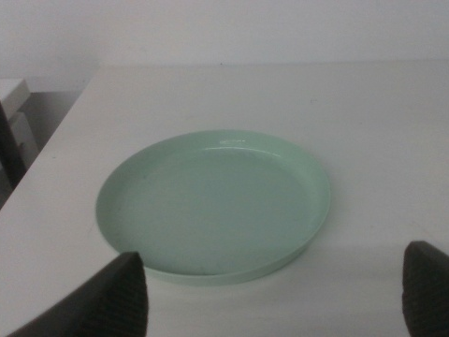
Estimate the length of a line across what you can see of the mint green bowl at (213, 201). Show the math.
Real size ≈ 17.6 cm
Edges: (96, 211), (328, 203)
Size in pixels = √((328 − 96)² + (211 − 203)²) = 232 px
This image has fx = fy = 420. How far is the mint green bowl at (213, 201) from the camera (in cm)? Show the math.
Depth = focal length × real size / size in pixels = 420 × 17.6 / 232 = 31.9 cm
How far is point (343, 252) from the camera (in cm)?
29.8
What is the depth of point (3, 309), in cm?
26.4
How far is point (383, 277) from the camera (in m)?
0.279
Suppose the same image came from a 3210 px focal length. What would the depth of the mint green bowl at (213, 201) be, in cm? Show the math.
Depth = focal length × real size / size in pixels = 3210 × 17.6 / 232 = 243.5 cm
